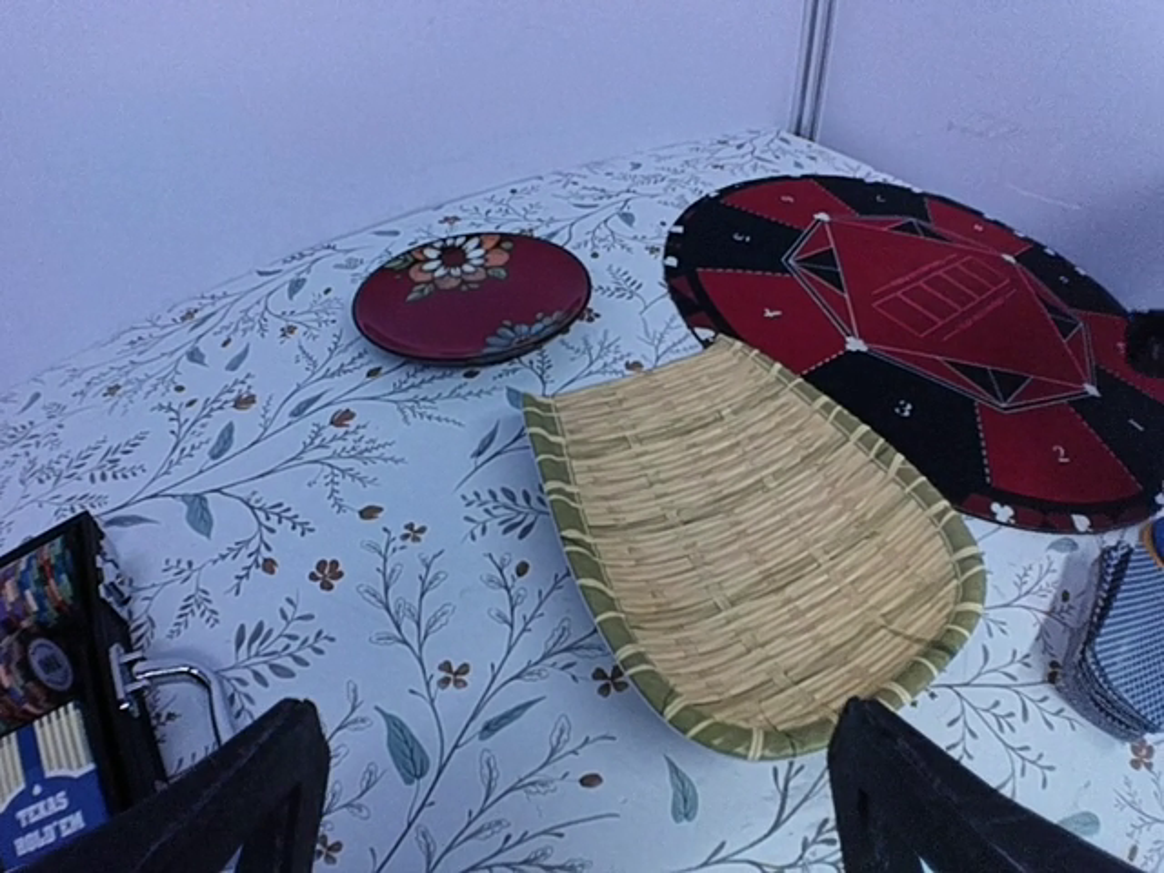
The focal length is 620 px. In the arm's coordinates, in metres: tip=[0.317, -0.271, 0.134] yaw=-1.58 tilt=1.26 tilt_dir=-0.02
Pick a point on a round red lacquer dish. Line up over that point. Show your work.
Round red lacquer dish: at (479, 299)
Where the gripper would land: (575, 846)
Error right in the picture ≈ -0.065 m
Error up in the picture ≈ 0.324 m
Picture right, in the arm's axes = (cos(yaw), sin(yaw)) = (cos(-1.58), sin(-1.58)) = (-0.009, -1.000)
Picture up, in the arm's axes = (-sin(yaw), cos(yaw)) = (1.000, -0.009)
Move = error right × picture right + error up × picture up = -0.065 × (-0.009, -1.000) + 0.324 × (1.000, -0.009) = (0.325, 0.062) m
Goal = tip + move = (0.317, -0.271) + (0.325, 0.062) = (0.642, -0.209) m
Distance to move = √(0.325² + 0.062²) = 0.331 m
Lined up before moving (within 0.02 m)? 0.331 ≥ 0.02, so no
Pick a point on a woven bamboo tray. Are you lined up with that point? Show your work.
Woven bamboo tray: at (773, 571)
Where the gripper would land: (575, 846)
Error right in the picture ≈ 0.086 m
Error up in the picture ≈ 0.111 m
Picture right, in the arm's axes = (cos(yaw), sin(yaw)) = (cos(-1.58), sin(-1.58)) = (-0.009, -1.000)
Picture up, in the arm's axes = (-sin(yaw), cos(yaw)) = (1.000, -0.009)
Move = error right × picture right + error up × picture up = 0.086 × (-0.009, -1.000) + 0.111 × (1.000, -0.009) = (0.110, -0.087) m
Goal = tip + move = (0.317, -0.271) + (0.110, -0.087) = (0.427, -0.358) m
Distance to move = √(0.110² + (-0.087)²) = 0.140 m
Lined up (within 0.02 m)? 0.140 ≥ 0.02, so no
